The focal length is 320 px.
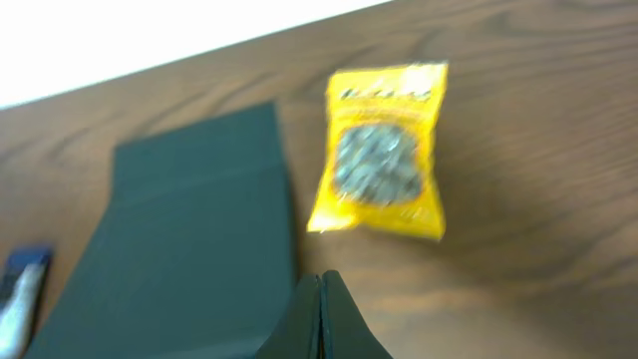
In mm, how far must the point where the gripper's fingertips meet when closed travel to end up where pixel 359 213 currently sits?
183

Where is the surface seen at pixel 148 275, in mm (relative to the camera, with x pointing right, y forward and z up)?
(-136, 260, -79)

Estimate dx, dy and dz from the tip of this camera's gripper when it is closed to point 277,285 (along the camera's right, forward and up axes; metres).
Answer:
(-0.026, 0.128, -0.039)

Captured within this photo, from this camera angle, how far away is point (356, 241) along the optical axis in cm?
29.0

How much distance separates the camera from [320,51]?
0.381 m

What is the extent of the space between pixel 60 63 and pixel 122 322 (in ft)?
1.233

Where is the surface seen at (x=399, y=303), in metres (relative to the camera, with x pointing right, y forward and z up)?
(0.068, 0.265, -0.103)

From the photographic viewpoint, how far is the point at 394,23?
0.378 m

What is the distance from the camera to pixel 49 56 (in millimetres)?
412

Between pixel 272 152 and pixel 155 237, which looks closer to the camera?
pixel 155 237

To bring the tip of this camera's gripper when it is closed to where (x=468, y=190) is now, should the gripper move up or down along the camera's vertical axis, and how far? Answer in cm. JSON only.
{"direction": "up", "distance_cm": 2.3}

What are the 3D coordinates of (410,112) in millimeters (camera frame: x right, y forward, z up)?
(87, 298, 61)

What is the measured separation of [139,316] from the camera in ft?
0.762

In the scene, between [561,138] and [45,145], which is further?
[45,145]

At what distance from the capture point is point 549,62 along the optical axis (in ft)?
1.065

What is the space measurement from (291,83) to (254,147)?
88 mm

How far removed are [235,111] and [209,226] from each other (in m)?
0.143

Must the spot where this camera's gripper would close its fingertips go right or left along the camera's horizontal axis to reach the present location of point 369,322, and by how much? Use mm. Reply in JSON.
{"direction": "right", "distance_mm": 44}

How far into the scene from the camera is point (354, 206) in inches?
10.83

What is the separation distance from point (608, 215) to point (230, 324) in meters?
0.307

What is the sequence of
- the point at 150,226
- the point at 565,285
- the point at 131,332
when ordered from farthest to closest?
1. the point at 150,226
2. the point at 565,285
3. the point at 131,332

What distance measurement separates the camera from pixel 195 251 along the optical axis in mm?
267

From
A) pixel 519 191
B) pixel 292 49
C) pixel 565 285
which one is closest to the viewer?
pixel 565 285

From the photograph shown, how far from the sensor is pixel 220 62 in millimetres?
401

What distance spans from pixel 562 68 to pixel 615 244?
176 mm

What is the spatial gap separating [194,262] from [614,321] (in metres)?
0.319

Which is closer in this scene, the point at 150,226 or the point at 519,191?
the point at 519,191
